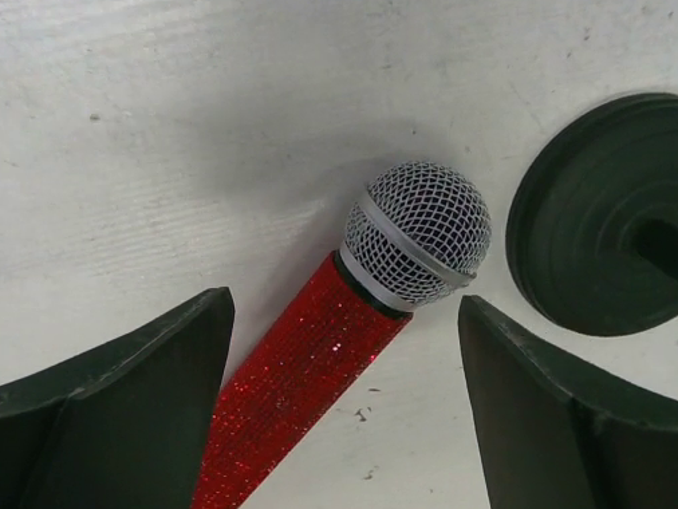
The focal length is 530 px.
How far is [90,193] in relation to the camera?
19.5cm

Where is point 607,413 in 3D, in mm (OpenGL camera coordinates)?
(35, -21, -67)

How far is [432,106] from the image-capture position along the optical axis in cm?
19.6

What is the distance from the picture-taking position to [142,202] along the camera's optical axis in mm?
199

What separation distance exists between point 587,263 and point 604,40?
0.088 metres

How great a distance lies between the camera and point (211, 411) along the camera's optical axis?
13.5 centimetres

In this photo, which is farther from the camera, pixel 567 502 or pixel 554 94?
pixel 554 94

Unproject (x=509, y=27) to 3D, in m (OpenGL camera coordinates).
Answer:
(0.062, 0.082, -0.186)

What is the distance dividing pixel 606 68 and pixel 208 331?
0.176m

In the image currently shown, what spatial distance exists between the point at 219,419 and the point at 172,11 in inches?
5.92

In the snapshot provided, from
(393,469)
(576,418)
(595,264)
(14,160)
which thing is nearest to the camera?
(576,418)

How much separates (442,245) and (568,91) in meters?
0.089

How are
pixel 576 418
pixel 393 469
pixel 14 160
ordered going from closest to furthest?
pixel 576 418, pixel 14 160, pixel 393 469

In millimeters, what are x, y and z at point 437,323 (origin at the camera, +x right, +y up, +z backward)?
(45, -31, -240)

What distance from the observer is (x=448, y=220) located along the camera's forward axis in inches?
6.57

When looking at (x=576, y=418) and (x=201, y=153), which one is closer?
(x=576, y=418)

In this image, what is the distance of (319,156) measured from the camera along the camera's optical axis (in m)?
0.199

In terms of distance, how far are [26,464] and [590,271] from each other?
21.1 cm

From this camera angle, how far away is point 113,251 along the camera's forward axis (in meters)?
0.206

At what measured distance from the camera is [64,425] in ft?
0.231

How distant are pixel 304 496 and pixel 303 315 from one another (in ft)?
0.449

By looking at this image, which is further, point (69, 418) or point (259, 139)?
point (259, 139)

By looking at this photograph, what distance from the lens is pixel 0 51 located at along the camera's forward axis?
171 mm
